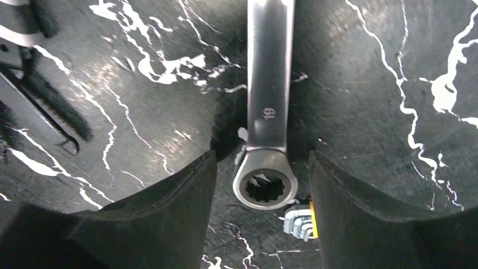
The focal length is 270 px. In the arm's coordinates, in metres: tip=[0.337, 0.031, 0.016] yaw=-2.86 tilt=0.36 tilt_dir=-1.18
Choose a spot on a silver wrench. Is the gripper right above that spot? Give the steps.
Silver wrench: at (265, 181)
Spot straight below the gripper: (261, 156)
Gap right in the image ≈ 0.002 m
Gap up in the image ≈ -0.020 m
Image right, in the arm's axes = (cos(yaw), sin(yaw)) = (cos(-2.86), sin(-2.86)) = (-0.961, -0.278)
Image up, in the arm's axes = (-sin(yaw), cos(yaw)) = (0.278, -0.961)
Move = gap right * image right + gap up * image up = 0.002 * (-0.961, -0.278) + (-0.020) * (0.278, -0.961) = (-0.007, 0.019) m
New position = tip + move = (0.337, 0.031) + (-0.007, 0.019) = (0.330, 0.050) m
Distance to move = sqrt((-0.007)^2 + 0.019^2) = 0.02025 m
Lined up (within 0.02 m)? 0.02025 >= 0.02, so no
